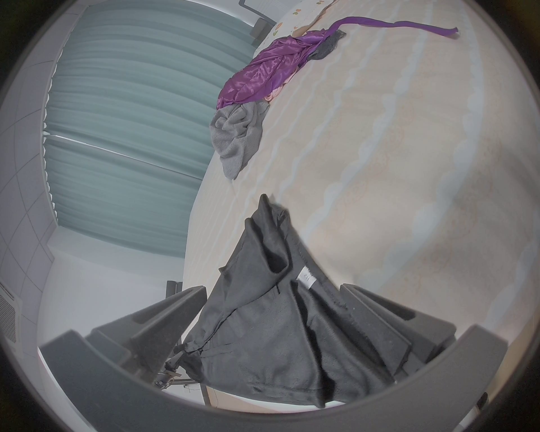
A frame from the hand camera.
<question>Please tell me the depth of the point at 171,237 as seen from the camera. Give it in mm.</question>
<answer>2016</answer>
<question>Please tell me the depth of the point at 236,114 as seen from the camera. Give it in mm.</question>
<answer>310</answer>
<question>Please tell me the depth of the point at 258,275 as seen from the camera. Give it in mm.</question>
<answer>174</answer>
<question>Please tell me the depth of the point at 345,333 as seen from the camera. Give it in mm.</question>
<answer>81</answer>
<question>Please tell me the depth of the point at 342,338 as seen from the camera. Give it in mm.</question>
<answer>80</answer>
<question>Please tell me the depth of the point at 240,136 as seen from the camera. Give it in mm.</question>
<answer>314</answer>
